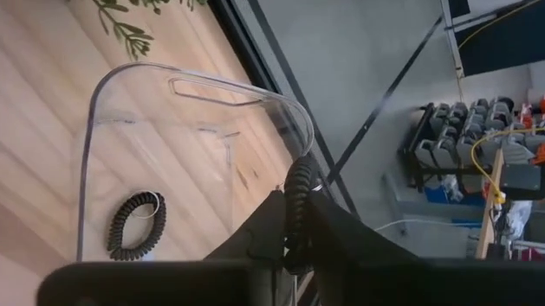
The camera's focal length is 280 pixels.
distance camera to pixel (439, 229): 304.1 cm
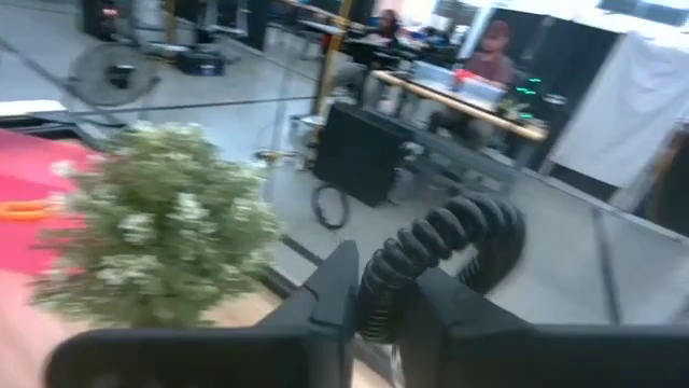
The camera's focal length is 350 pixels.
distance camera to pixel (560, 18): 385.8 cm
